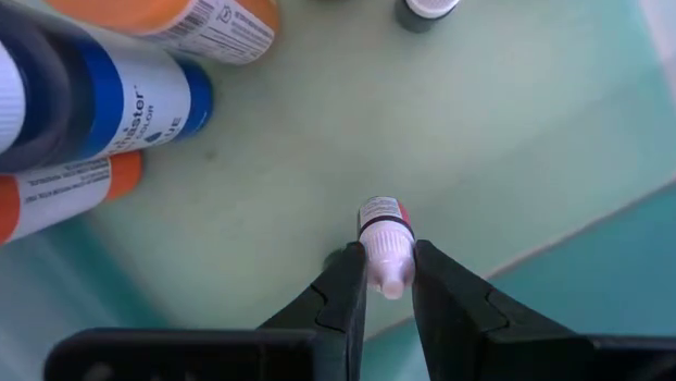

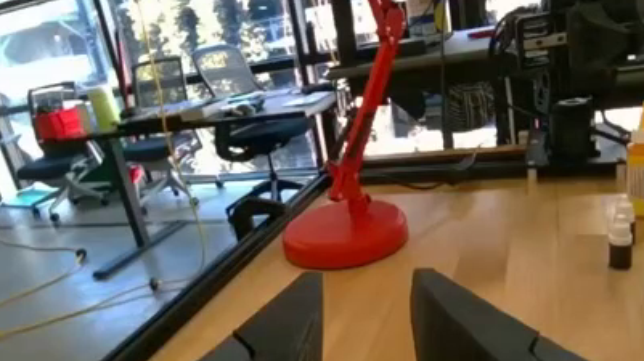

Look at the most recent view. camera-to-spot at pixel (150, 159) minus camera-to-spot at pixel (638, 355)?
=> Relative to the spot at pixel (638, 355), the spot at pixel (150, 159) is further back by 263.8 cm.
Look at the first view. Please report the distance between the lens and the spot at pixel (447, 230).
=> The picture puts the spot at pixel (447, 230) at a depth of 15.2 cm.
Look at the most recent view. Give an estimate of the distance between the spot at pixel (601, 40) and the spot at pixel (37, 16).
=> The 3D distance between the spot at pixel (601, 40) and the spot at pixel (37, 16) comes to 411.8 cm.
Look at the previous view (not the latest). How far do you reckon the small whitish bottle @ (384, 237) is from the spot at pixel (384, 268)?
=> Between the small whitish bottle @ (384, 237) and the spot at pixel (384, 268), the distance is 1.0 cm.
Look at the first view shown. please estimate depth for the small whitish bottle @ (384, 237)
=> In camera coordinates, the small whitish bottle @ (384, 237) has a depth of 9.9 cm.
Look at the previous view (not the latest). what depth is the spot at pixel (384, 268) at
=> Relative to the camera, the spot at pixel (384, 268) sits at a depth of 9.2 cm.
